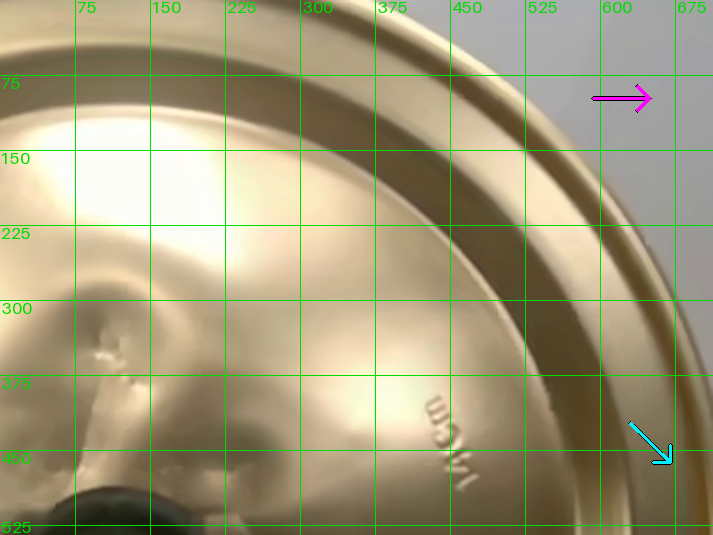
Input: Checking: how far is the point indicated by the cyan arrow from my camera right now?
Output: 151 mm
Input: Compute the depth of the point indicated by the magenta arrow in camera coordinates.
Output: 552 mm
